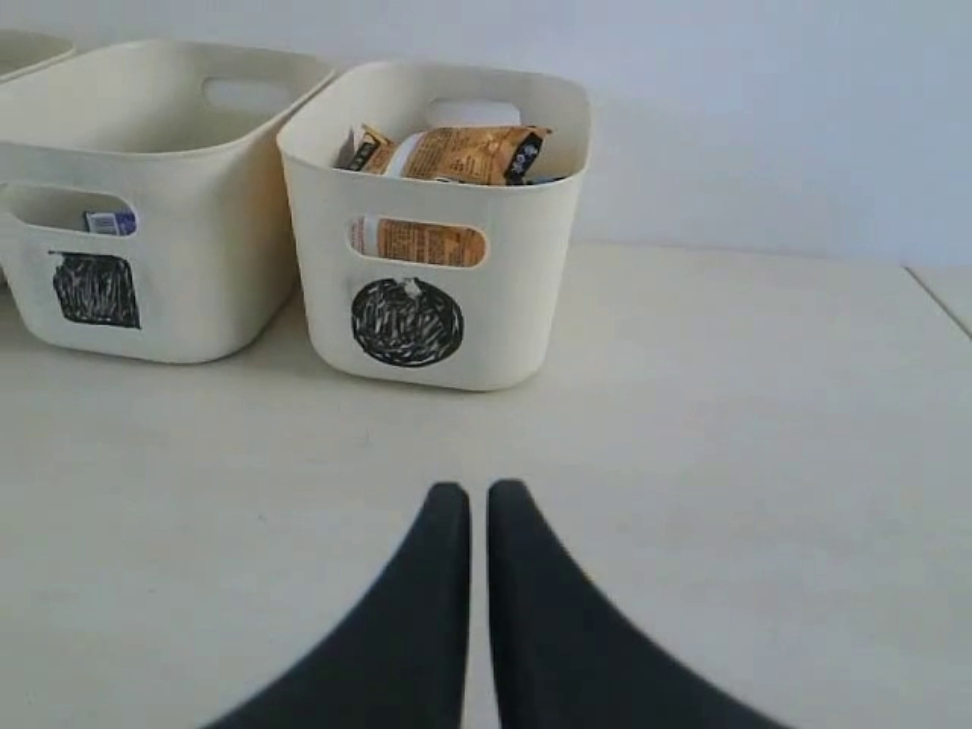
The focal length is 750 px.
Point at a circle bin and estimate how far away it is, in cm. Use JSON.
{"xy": [474, 333], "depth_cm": 44.2}
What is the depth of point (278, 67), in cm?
59.5
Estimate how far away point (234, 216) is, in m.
0.44
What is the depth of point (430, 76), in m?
0.59
